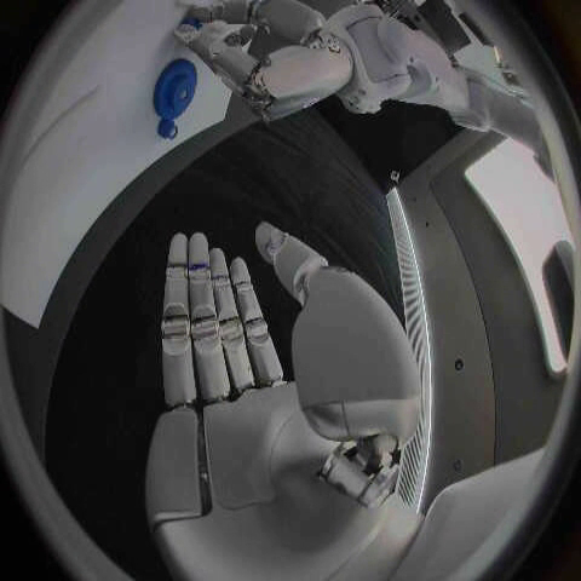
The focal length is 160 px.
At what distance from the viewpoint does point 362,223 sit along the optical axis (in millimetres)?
1394

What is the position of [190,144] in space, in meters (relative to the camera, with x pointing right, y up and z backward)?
(-0.171, 0.209, -0.218)

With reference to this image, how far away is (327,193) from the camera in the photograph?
4.002 ft

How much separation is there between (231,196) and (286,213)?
1.042 feet

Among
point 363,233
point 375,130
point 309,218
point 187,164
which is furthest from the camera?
point 375,130

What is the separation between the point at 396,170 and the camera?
2.071m

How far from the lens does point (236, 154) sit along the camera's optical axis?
2.752ft

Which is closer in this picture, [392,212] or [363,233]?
[363,233]

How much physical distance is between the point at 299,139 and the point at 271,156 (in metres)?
0.534

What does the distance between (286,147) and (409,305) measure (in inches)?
64.38

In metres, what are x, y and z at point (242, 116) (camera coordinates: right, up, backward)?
(-0.112, 0.359, -0.322)

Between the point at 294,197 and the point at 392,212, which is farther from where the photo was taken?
the point at 392,212

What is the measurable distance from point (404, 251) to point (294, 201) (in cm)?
155.1

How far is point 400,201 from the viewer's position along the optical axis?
80.70 inches

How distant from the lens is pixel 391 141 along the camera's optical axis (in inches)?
71.30

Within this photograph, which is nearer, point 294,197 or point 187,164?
point 187,164

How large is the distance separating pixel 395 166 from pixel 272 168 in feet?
7.852

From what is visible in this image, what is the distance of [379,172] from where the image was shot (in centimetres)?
223.1

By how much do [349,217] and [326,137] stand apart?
1111 millimetres

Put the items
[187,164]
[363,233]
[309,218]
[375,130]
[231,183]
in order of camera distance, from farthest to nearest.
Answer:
[375,130], [363,233], [309,218], [231,183], [187,164]

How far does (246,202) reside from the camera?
30.67 inches

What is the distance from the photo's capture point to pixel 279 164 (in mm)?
1011

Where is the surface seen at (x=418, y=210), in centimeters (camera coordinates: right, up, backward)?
(182.3, 88.2, -170.5)
